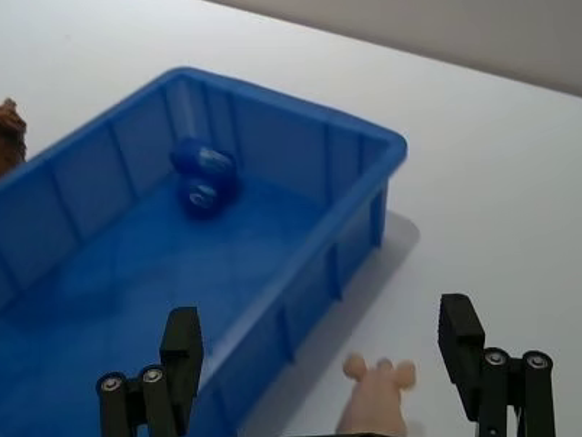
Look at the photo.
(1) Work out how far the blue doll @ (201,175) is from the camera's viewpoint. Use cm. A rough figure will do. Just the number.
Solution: 37
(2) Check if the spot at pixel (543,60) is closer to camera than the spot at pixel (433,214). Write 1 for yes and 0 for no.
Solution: 0
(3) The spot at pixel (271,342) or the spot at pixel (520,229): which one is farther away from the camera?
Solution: spot at pixel (520,229)
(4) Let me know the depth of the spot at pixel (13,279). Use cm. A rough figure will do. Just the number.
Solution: 33
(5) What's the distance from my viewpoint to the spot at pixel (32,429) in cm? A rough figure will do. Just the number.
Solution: 28
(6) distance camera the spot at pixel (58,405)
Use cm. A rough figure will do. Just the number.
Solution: 29
